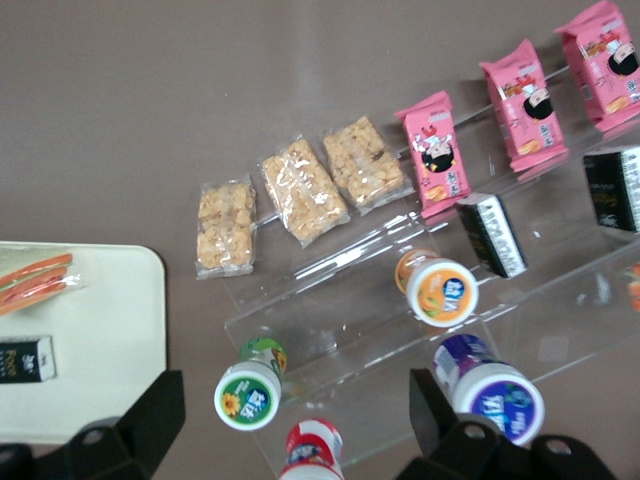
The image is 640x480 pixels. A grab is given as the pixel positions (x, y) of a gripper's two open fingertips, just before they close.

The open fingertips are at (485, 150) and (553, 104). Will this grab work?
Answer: Yes

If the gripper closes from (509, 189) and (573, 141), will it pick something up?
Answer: No

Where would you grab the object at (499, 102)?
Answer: [[477, 124], [554, 104]]

